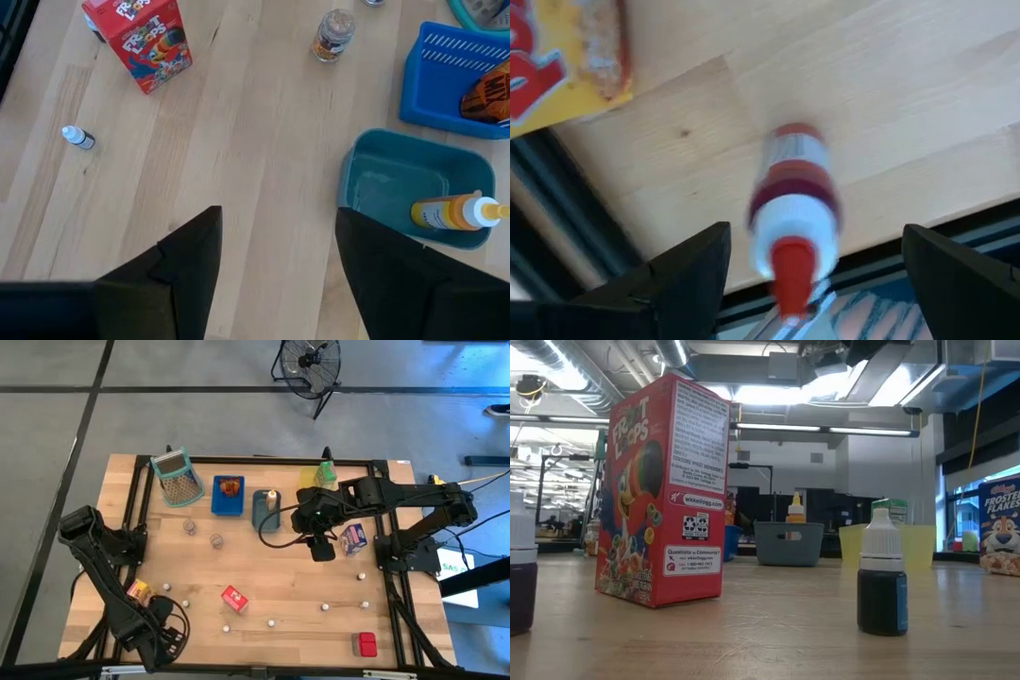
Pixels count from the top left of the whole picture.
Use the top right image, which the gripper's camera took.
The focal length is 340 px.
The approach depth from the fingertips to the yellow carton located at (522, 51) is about 16 millimetres.
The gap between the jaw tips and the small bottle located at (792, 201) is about 18 millimetres.
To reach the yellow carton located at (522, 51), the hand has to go left.
